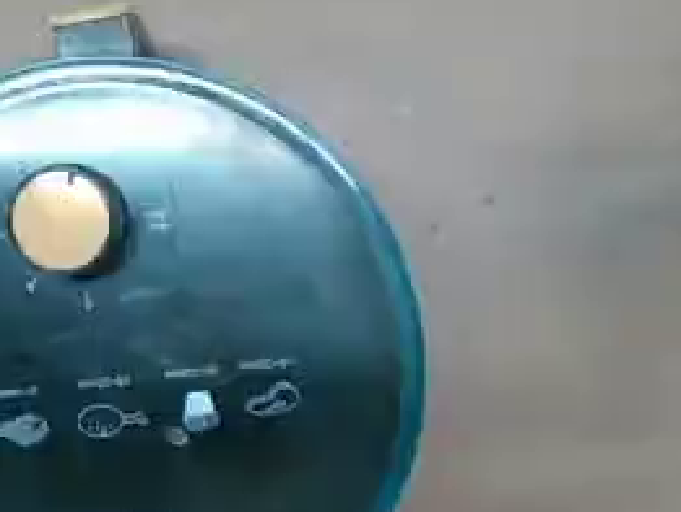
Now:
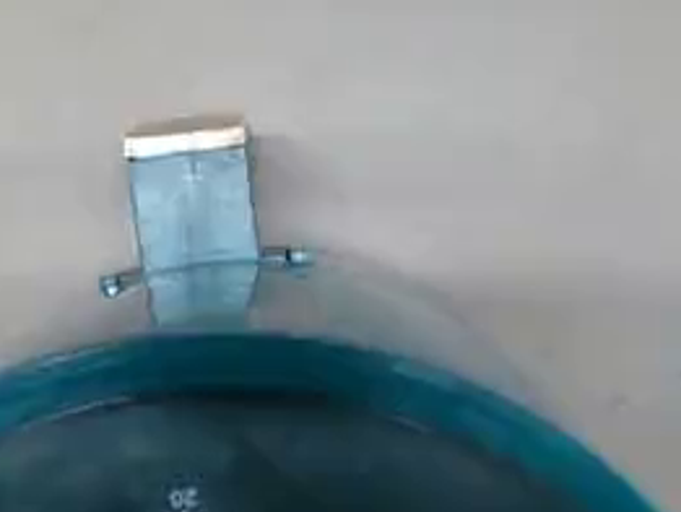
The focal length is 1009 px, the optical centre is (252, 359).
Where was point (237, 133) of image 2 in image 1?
[123, 7]
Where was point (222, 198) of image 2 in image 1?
[113, 49]
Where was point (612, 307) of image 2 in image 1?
[428, 151]
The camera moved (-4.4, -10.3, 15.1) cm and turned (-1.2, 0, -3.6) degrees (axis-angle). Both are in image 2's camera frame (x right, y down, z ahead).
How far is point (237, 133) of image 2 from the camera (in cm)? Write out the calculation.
In image 1: (123, 7)
Lens distortion: small
With the camera's turn undone = (123, 7) rotated by (1.2, 0, 3.6) degrees = (145, -24)
Parallax in y = -24 - 133 = -157 px
Pixels from centre = -24 - 359 = -383 px
Depth = (focal length * move down - pixels from centre * move ahead) / parallax = (1009 * (-10.3) - (-383) * 15.1) / (-157) = (-10392.7 - (-5783.3)) / (-157) = -4609.4 / (-157) = 29.4 cm
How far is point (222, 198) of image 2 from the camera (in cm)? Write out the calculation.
In image 1: (113, 49)
Lens distortion: small
With the camera's turn undone = (113, 49) rotated by (1.2, 0, 3.6) degrees = (133, 18)
Parallax in y = 18 - 198 = -180 px
Pixels from centre = 18 - 359 = -341 px
Depth = (focal length * move down - pixels from centre * move ahead) / parallax = (1009 * (-10.3) - (-341) * 15.1) / (-180) = (-10392.7 - (-5149.1)) / (-180) = -5243.6 / (-180) = 29.1 cm
